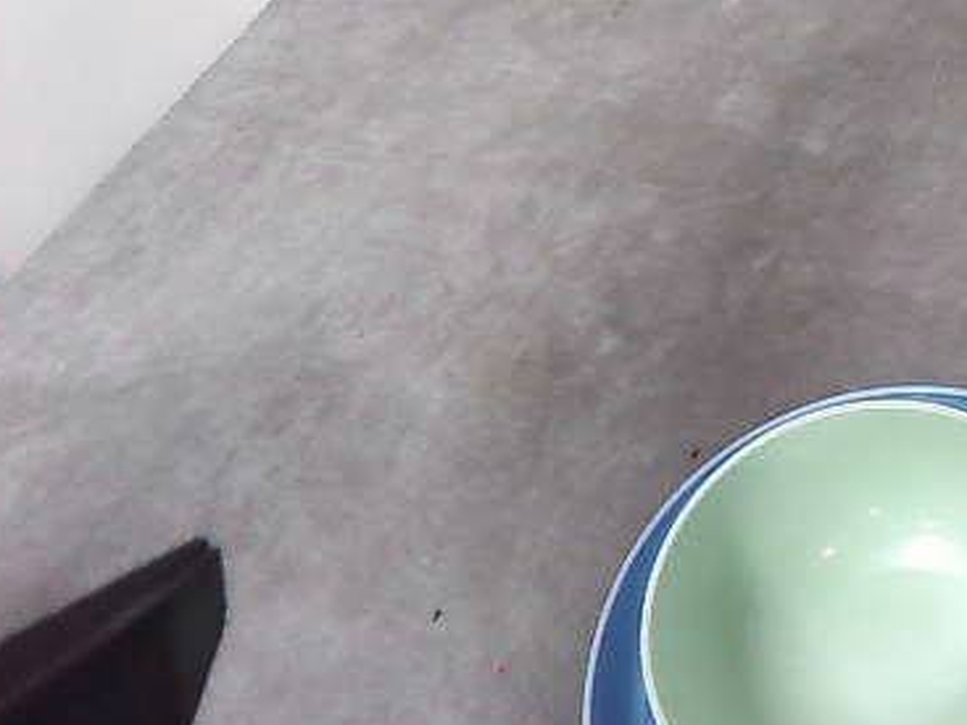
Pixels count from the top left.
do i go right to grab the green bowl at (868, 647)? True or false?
True
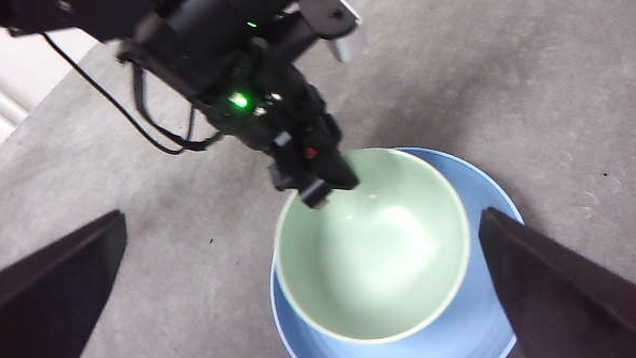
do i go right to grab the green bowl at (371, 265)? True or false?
True
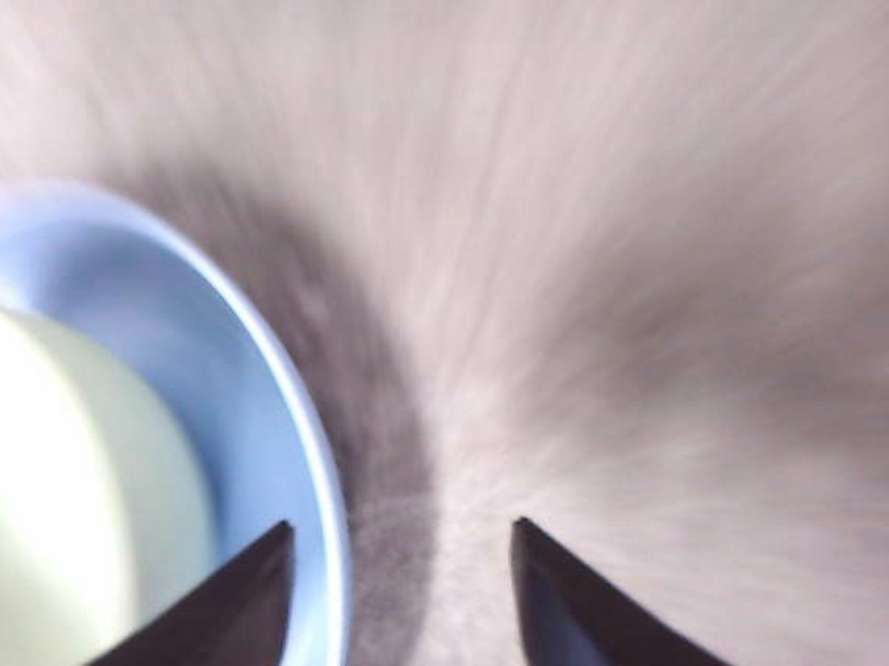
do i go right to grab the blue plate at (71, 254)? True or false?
False
